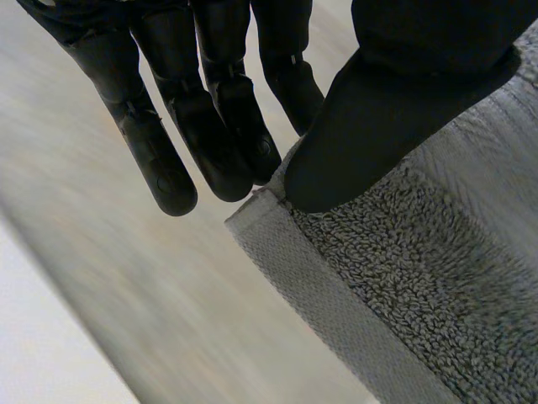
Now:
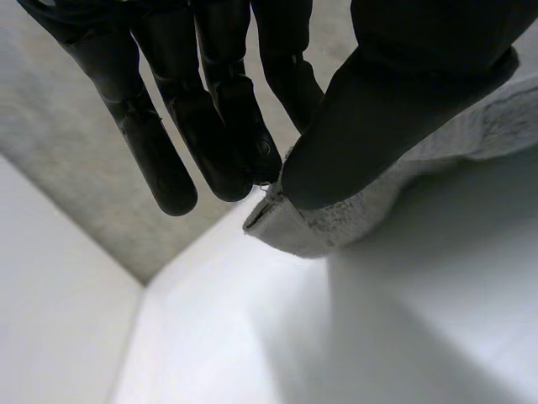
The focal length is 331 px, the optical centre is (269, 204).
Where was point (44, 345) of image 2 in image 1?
out of view
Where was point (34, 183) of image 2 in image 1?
[128, 381]
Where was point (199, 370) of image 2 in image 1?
out of view
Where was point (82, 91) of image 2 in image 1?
[190, 271]
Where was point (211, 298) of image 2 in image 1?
out of view
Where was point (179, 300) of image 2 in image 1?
out of view
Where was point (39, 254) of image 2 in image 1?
out of view
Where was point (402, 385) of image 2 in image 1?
out of view
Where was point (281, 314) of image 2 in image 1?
out of view
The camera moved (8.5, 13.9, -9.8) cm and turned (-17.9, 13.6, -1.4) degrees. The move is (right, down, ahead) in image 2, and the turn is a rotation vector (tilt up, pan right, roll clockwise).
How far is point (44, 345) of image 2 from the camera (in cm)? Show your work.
Same point in image 1: out of view, so can't triangulate
Depth by eye: about 36.7 cm
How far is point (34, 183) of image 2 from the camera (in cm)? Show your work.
Same point in image 1: (128, 381)
Lens distortion: small
Corrected for the turn = (128, 381) rotated by (17.9, -13.6, 1.4) degrees = (43, 274)
Disparity in y = 274 - 183 = 91 px
Pixels from centre = 274 - 204 = 70 px
Depth = (focal length * move down - pixels from centre * move ahead) / disparity = (331 * 13.9 - 70 * (-9.8)) / 91 = (4600.9 - (-686)) / 91 = 5286.9 / 91 = 58.1 cm
